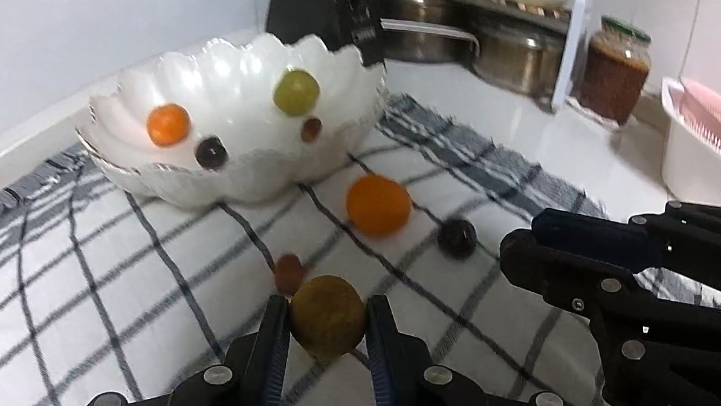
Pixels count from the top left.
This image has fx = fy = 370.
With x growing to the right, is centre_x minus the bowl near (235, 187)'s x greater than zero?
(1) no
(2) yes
2
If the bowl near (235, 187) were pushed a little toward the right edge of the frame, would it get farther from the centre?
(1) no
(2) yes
1
